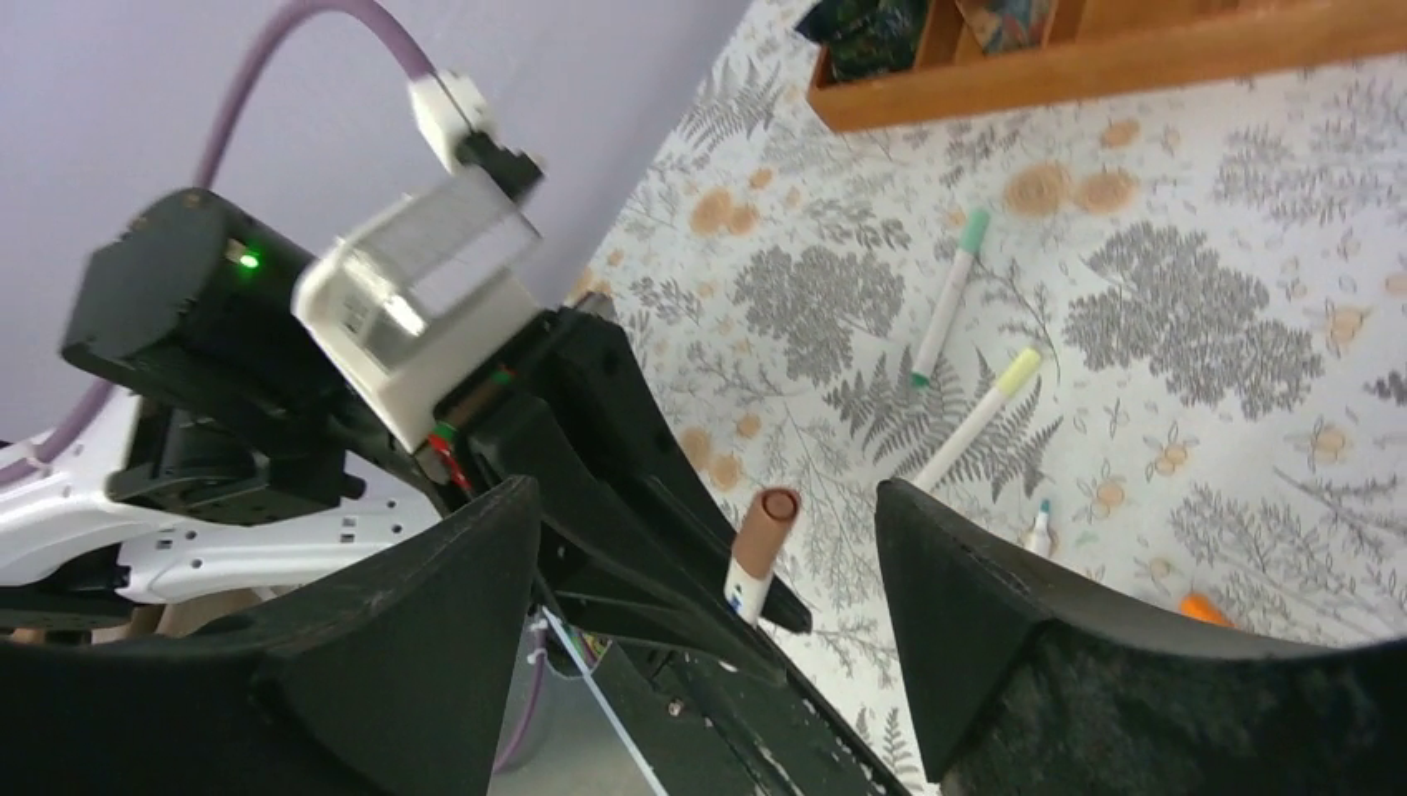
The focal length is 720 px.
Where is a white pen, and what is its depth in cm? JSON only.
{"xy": [974, 231], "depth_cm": 46.6}
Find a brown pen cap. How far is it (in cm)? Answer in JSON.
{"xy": [774, 509], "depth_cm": 18.5}
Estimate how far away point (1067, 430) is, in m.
0.401
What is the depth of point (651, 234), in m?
0.681
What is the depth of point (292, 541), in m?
0.434
